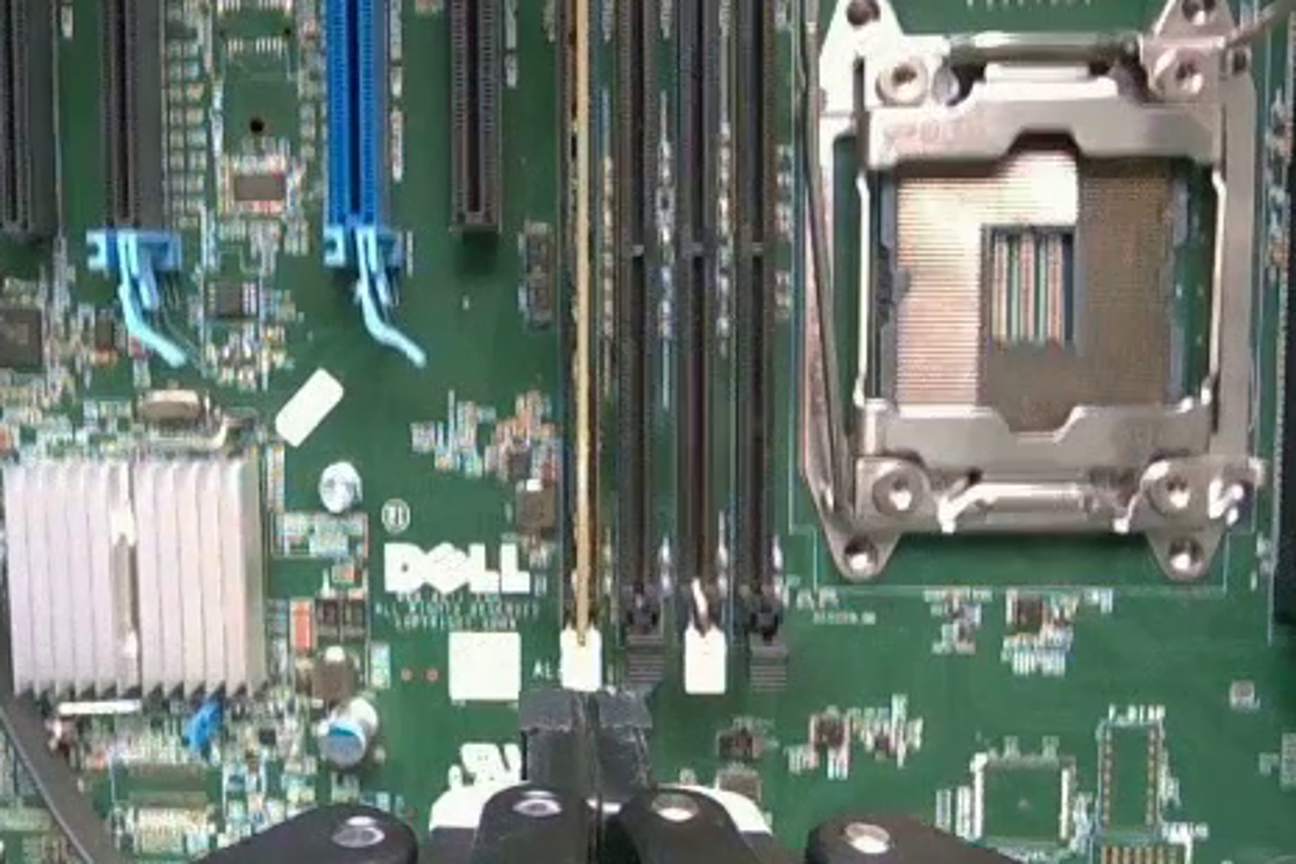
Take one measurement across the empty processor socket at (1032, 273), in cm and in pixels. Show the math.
Real span ≈ 8.4 cm
Edges: (1032, 34), (1032, 530)
Apparent span = 530 - 34 = 496 px
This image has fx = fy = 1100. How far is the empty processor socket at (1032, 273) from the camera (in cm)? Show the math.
Depth = focal length * real span / apparent span = 1100 * 8.4 / 496 = 18.6 cm
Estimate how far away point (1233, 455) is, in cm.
18.6
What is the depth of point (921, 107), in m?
0.184
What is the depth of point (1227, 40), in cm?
18.1
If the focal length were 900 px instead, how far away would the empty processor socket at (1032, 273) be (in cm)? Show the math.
Depth = focal length * real span / apparent span = 900 * 8.4 / 496 = 15.2 cm
